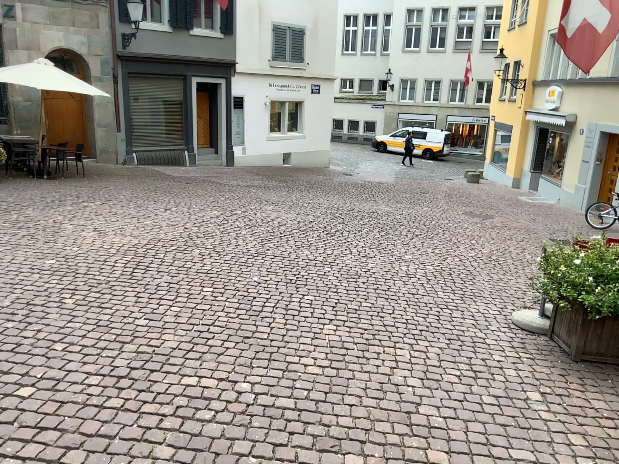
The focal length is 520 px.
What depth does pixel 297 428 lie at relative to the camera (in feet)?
8.50

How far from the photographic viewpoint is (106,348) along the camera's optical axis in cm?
329

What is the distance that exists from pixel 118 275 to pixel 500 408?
3440 mm

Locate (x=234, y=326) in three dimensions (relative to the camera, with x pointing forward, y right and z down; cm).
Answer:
(385, -52, 70)

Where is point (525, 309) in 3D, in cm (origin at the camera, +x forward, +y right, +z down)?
(482, 206, 72)

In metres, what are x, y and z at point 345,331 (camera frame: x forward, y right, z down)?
(3.96, 0.32, 0.76)

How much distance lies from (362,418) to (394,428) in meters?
0.17

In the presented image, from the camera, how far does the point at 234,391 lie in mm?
2893

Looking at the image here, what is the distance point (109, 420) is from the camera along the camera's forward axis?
2.51m

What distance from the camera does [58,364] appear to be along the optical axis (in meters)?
3.01

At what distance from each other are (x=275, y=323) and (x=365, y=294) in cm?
123

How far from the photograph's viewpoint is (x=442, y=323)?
14.2 ft

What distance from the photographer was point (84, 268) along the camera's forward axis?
4938mm

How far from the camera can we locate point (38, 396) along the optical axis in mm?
2664

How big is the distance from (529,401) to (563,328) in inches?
47.7

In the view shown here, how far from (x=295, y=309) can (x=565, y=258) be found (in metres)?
2.17

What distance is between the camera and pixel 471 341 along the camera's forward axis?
4.00 metres
